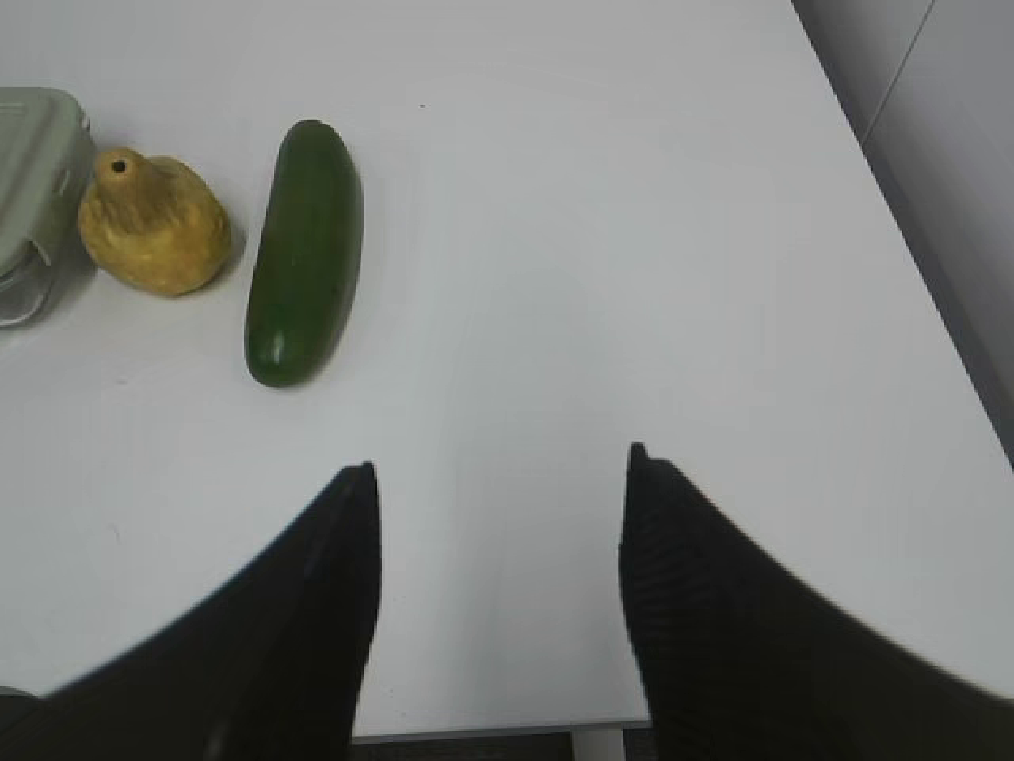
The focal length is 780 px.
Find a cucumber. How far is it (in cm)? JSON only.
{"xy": [304, 251], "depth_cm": 40.0}
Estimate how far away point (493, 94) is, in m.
0.534
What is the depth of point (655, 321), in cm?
42.5
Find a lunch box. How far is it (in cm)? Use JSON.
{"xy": [35, 175], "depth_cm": 39.3}
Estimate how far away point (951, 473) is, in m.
0.377
